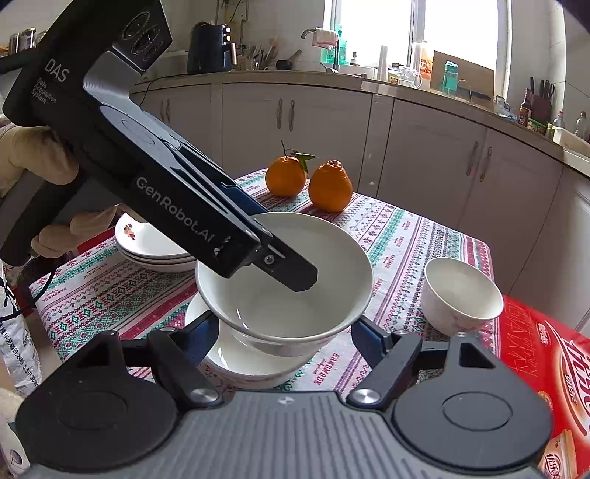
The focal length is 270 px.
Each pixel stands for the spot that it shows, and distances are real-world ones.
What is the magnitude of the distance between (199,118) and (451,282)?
1466mm

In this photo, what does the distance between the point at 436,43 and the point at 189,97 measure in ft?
4.702

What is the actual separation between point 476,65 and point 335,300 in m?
1.571

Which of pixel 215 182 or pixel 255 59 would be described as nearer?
pixel 215 182

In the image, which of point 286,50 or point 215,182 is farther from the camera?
point 286,50

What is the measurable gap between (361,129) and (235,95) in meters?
0.633

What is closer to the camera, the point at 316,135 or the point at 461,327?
the point at 461,327

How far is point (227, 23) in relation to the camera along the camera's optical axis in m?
1.381

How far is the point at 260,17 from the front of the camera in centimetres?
128.4

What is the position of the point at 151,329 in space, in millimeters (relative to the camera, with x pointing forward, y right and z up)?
(251, -138, -78)

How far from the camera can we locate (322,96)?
992 mm

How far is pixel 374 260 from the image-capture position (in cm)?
38.4

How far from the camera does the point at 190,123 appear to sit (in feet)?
4.543

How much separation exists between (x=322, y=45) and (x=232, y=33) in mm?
747

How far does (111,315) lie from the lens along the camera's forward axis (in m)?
0.257

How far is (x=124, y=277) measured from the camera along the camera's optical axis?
1.016 ft

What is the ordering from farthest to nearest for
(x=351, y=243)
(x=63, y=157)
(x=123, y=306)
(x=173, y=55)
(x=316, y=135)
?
(x=173, y=55) → (x=316, y=135) → (x=123, y=306) → (x=351, y=243) → (x=63, y=157)

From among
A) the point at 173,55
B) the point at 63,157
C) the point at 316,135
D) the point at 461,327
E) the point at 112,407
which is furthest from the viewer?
the point at 173,55

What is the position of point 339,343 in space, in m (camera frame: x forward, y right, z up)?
(0.260, 0.054, -0.090)

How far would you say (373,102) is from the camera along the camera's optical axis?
0.911 meters

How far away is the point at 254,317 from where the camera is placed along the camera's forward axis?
0.533 ft

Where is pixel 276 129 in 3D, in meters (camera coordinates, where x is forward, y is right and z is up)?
(1.170, -0.043, 0.565)

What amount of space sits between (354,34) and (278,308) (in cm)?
174.9
